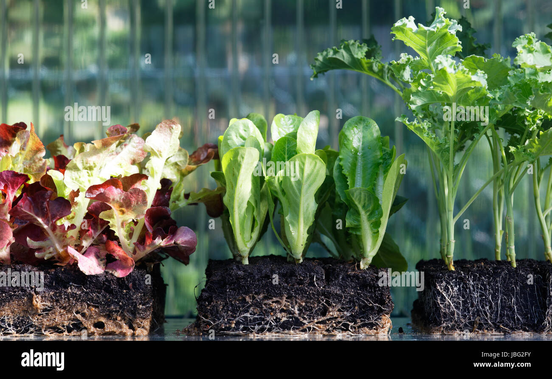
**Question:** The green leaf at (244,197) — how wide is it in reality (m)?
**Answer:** I'd put it at 0.025 meters.

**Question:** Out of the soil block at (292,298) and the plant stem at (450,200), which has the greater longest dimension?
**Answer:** The soil block is larger.

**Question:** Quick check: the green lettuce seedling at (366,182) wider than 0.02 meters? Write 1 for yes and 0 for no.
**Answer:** 1

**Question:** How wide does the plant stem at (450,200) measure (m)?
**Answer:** 0.004 meters

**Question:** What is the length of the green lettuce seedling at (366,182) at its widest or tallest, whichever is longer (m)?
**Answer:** Roughly 0.087 meters.

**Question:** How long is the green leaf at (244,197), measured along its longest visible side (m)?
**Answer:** I'd say 0.082 meters.

